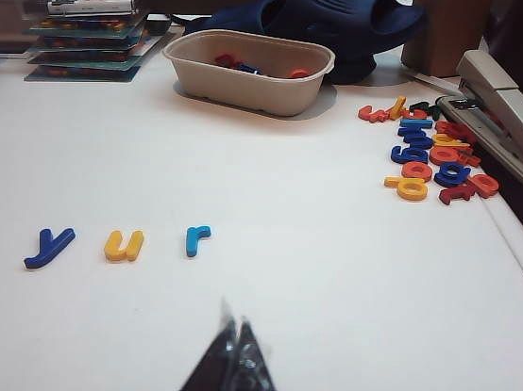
> Does the hand's line of travel pass the beige tray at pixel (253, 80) at a distance of 4 cm or less? Return a boolean.
false
> What forward distance along the approach axis separates the fingertips from the beige tray? Tell me briefly.
34.6 cm more.
> Are the gripper fingertips closer than 60 cm to the stapler? Return a boolean.
true
